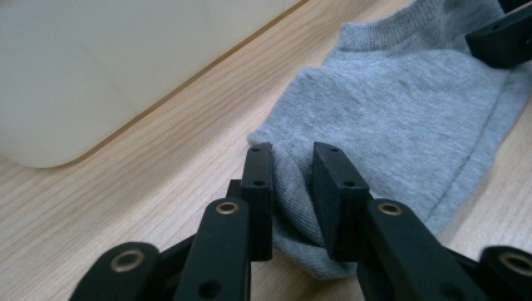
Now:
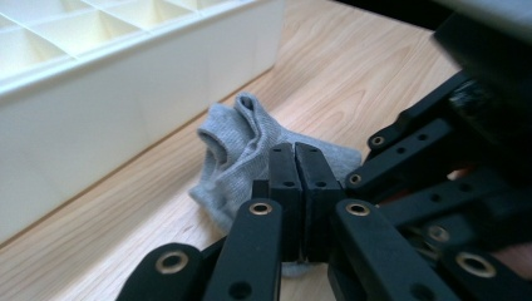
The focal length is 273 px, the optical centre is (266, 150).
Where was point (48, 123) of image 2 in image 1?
[104, 13]
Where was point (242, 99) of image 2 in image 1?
moved
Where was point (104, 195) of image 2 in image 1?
[175, 110]
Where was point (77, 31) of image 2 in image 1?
out of view
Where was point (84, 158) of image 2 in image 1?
[150, 65]
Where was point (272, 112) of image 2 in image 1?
[364, 13]
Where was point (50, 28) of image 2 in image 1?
out of view
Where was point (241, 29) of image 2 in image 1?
out of view
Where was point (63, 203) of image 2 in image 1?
[136, 118]
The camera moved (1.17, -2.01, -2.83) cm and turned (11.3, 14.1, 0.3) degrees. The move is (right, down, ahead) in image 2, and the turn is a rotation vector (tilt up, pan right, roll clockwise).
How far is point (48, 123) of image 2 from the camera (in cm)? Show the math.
Same point in image 1: (104, 13)
Lens distortion: small
With the camera's turn undone = (104, 13) rotated by (-11.3, -14.1, -0.3) degrees = (15, 57)
Parallax in y = 57 - 123 = -66 px
Pixels from centre = 57 - 150 = -93 px
Depth = (focal length · move down - pixels from centre · move ahead) / parallax = (273 · (-2.01) - (-93) · (-2.83)) / (-66) = (-548.73 - 263.19) / (-66) = -811.92 / (-66) = 12.3 cm
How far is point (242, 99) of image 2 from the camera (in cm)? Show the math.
Same point in image 1: it moved, so can't triangulate
Depth ≈ 13.1 cm
